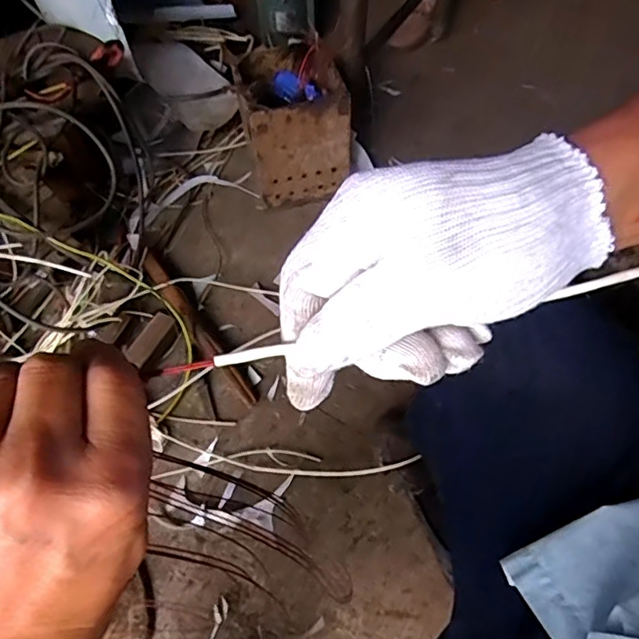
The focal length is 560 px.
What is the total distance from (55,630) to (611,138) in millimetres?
264

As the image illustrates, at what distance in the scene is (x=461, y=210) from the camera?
19.6 centimetres

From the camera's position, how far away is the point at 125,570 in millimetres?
195

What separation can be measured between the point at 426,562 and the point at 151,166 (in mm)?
955

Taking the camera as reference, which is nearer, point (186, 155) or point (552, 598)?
point (552, 598)

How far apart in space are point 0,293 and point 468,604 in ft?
3.121

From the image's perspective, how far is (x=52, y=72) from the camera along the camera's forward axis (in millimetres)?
1052

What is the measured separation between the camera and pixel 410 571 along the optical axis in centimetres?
80.5

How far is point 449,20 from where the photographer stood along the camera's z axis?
1.397 meters

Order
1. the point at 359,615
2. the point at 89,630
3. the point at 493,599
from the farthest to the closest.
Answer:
the point at 359,615
the point at 493,599
the point at 89,630

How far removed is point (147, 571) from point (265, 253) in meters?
0.606

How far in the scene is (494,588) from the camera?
1.480 ft

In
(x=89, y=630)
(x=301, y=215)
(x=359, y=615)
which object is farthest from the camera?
(x=301, y=215)

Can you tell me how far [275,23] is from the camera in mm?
1419

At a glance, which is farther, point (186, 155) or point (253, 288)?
point (186, 155)

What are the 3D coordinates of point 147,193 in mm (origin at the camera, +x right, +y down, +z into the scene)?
(-383, -280, 1237)

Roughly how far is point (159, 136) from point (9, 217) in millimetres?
431

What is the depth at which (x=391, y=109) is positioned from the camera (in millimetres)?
1307

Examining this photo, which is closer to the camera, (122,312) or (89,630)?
(89,630)

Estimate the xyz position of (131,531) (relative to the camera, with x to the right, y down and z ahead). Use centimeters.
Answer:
(-6.4, 7.2, 18.8)

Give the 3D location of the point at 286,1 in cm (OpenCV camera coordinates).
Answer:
(-8.1, -77.2, 136.4)

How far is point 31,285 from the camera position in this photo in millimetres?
1061

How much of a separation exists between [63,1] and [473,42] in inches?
36.86
